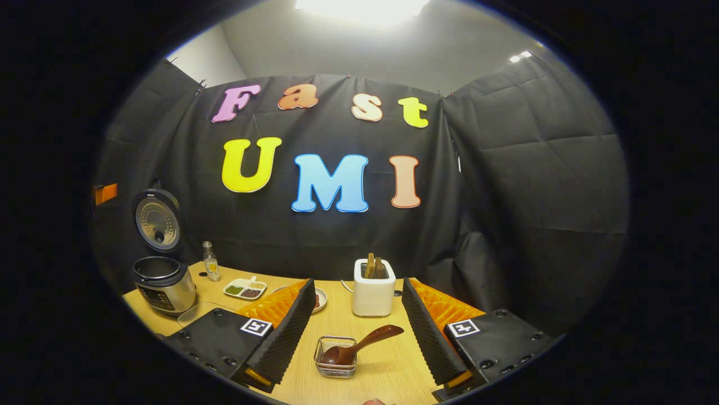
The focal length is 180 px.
Find the distance between the point at (385, 236) and the camera.
around 93.4 centimeters
Please tell me the depth of the point at (401, 222) as seen from the camera.
around 95.1 centimeters
Please tell me whether the point at (281, 260) or the point at (497, 259) is farther from the camera.
the point at (281, 260)
Length of the straight line joining the point at (497, 259) and the point at (281, 260)?
around 110.0 centimeters
distance the point at (385, 236) and the point at (401, 222)
around 12.4 centimeters
How far from the camera would you say the point at (381, 256) is?
around 93.2 centimeters
Checking: how far is the point at (432, 229) from my camera right now?
around 97.2 centimeters
